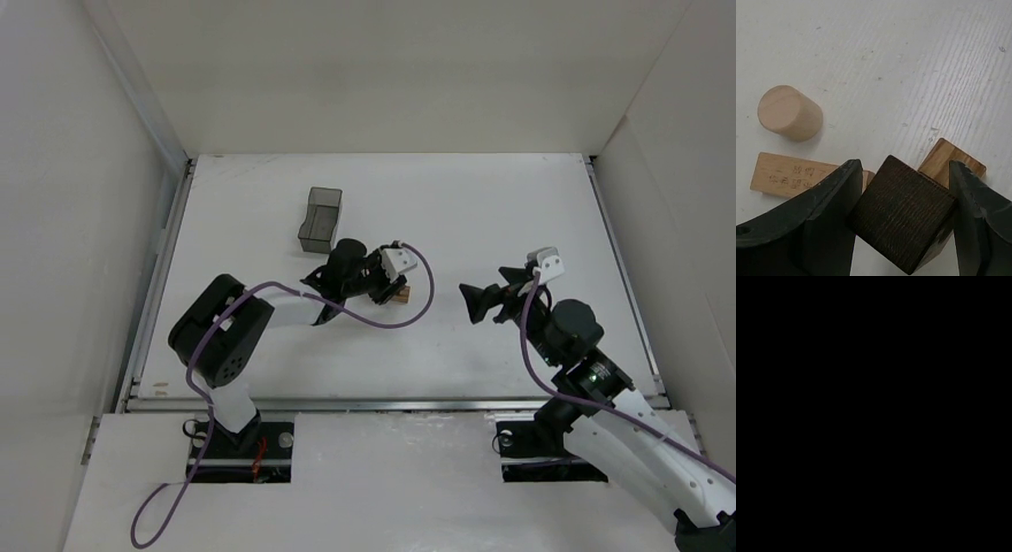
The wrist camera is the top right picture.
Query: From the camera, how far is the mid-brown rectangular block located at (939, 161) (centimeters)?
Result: 17.7 centimeters
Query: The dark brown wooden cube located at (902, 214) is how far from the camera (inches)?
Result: 4.5 inches
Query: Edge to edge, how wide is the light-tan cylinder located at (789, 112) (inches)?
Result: 1.1 inches
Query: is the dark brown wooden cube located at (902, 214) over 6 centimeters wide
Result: No
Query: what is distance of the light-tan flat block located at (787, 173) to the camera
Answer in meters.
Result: 0.206 meters
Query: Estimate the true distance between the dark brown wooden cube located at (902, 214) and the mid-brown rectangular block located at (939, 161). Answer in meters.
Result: 0.065 meters
